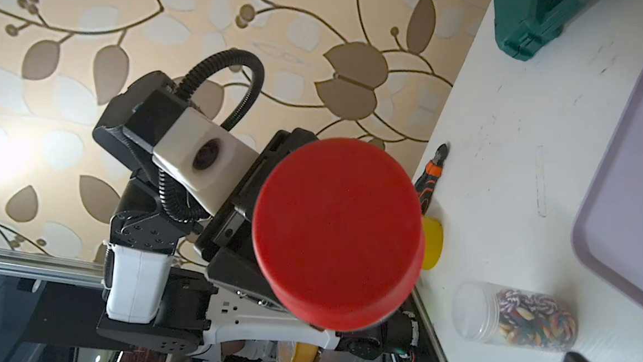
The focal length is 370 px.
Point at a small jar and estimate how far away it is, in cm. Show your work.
Pixel: (500, 316)
Opposite edges: (452, 306), (576, 330)
Apparent size = √((576 − 452)² + (330 − 306)²) = 126 px
Real size ≈ 12.4 cm
Depth = focal length × real size / apparent size = 370 × 12.4 / 126 = 36.4 cm
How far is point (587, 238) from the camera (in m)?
0.396
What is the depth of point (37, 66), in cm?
66.6
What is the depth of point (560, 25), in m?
0.484
